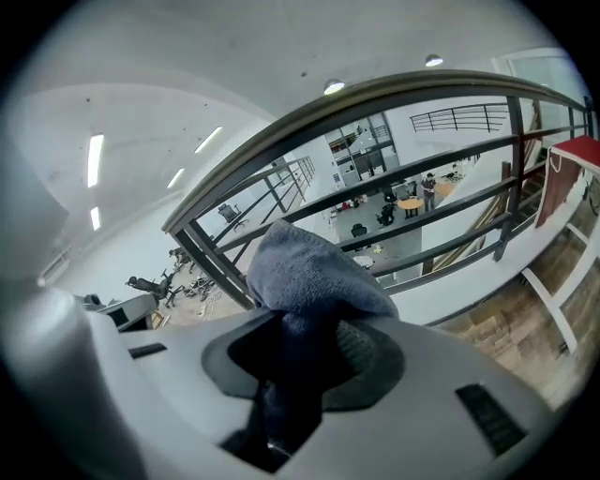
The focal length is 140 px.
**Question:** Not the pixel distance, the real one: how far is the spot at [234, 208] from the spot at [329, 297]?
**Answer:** 230.0 inches

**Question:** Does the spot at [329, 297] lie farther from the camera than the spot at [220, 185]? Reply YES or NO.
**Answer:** NO

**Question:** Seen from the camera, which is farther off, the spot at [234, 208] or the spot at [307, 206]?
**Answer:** the spot at [234, 208]

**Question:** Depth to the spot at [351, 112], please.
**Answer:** 10.9 inches

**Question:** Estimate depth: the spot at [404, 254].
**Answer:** 156.4 inches

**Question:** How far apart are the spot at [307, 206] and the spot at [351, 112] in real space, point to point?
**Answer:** 11.6 inches

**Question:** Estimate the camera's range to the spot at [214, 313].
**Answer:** 62.5 inches

